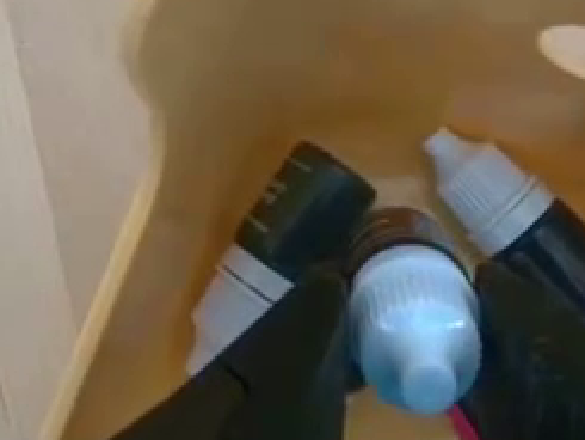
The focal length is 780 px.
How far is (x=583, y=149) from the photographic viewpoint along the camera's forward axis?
0.145 m

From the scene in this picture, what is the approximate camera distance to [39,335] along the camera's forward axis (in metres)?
0.165

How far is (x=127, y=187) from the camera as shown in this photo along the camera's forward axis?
166 millimetres

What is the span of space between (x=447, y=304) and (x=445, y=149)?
60 millimetres

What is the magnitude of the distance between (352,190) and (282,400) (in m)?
0.074

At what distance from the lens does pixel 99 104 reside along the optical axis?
0.167 m

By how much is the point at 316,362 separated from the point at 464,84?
7.7 cm

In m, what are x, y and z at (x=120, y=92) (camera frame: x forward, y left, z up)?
(0.167, 0.037, 0.028)

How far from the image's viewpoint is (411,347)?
0.091 m

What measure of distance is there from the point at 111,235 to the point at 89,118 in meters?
0.026

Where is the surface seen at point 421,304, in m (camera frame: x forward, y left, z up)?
(0.095, -0.016, -0.010)

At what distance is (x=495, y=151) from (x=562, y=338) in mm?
74

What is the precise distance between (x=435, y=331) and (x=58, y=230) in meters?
0.100

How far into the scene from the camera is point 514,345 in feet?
0.283

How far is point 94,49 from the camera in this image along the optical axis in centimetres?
16.8

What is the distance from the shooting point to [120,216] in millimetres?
166

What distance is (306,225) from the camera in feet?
0.454

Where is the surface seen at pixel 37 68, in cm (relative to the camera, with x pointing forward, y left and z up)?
(16.8, 5.5, 3.3)
